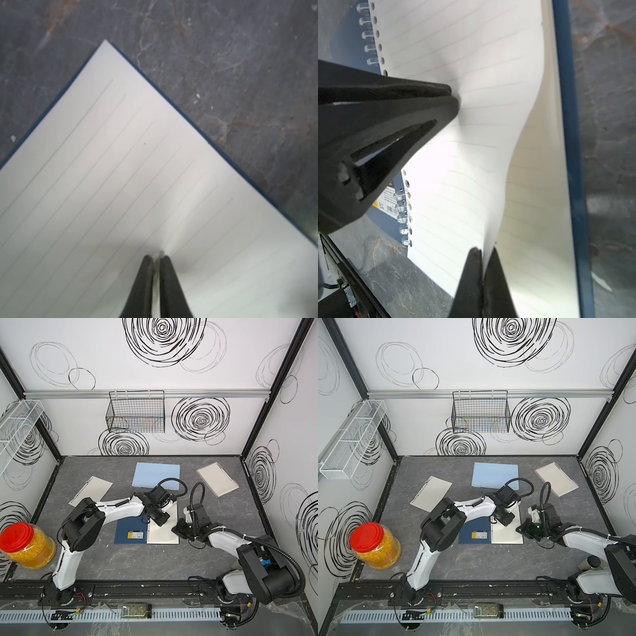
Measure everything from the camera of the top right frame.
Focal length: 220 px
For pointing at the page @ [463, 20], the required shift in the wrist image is up.
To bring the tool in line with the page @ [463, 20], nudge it left.
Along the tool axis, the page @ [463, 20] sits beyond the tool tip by 5.9 centimeters.
